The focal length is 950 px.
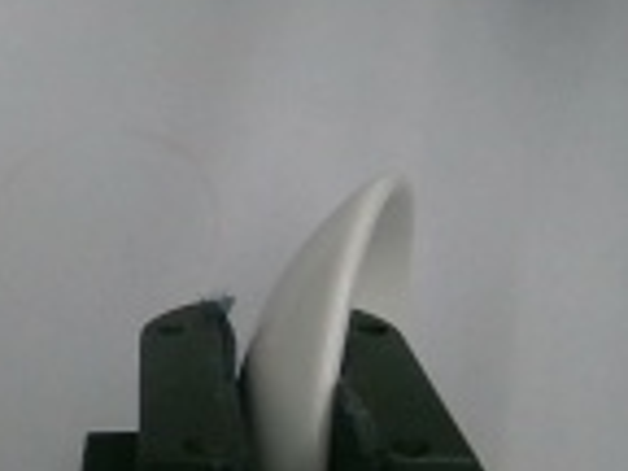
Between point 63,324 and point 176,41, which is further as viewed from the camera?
point 176,41

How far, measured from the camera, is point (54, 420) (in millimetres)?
140

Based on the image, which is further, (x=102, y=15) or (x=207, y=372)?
(x=102, y=15)

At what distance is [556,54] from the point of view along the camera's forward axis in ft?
0.58

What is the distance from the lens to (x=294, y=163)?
0.17 meters

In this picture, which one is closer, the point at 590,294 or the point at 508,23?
the point at 590,294

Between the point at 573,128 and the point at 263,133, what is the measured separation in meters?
0.05

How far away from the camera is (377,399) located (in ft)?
0.27

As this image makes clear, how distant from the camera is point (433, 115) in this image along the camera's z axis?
0.17m

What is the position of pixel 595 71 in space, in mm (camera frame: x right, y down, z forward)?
(48, -28, 177)

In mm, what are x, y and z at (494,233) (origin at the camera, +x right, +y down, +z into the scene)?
(28, 0, 159)

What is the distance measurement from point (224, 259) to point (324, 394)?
0.07 metres

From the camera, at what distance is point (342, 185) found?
0.16 meters

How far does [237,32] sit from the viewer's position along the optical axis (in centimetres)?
18.0

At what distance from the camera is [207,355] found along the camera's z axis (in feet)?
0.30

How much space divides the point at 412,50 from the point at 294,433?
10.8cm

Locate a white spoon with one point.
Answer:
(342,263)

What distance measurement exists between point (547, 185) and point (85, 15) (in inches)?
3.57
